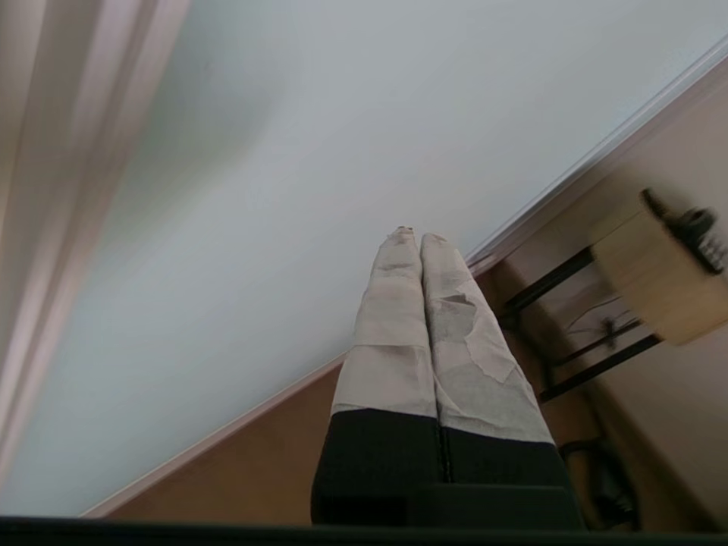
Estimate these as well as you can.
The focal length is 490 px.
How far away from the viewer does the point at (705, 374) sit? A rough figure will do.
Answer:
1.5 m
How far off is the point at (519, 285) from whoever took this picture? A rough figure will do.
Answer:
1.7 m
quick q: the point at (569, 207) under 2 m from the cam?
Answer:
Yes
Has the point at (500, 268) got more than 4 m of space between it and the camera?
Answer:
No
Which is nearer in depth, the point at (660, 271) or the point at (214, 431)?
Answer:
The point at (214, 431)
